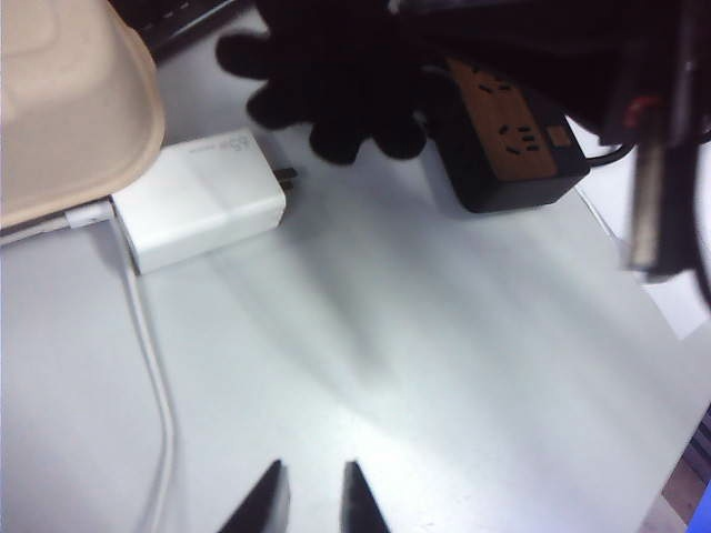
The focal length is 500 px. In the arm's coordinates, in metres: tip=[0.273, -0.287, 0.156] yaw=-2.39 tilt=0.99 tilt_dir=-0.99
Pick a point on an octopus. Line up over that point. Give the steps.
Octopus: pixel (333, 89)
Going straight down, the gripper lands at: (256, 495)
Error right in the image ≈ 0.006 m
Error up in the image ≈ 0.147 m
Image right, in the arm's axes = (cos(yaw), sin(yaw)) = (cos(-2.39), sin(-2.39)) = (-0.731, -0.683)
Image up, in the arm's axes = (-sin(yaw), cos(yaw)) = (0.683, -0.731)
Move = error right × image right + error up × image up = 0.006 × (-0.731, -0.683) + 0.147 × (0.683, -0.731) = (0.096, -0.112) m
New position = tip + move = (0.273, -0.287) + (0.096, -0.112) = (0.369, -0.399) m
Distance to move = √(0.096² + (-0.112)²) = 0.148 m
Lined up before moving (within 0.02 m)? 0.148 ≥ 0.02, so no
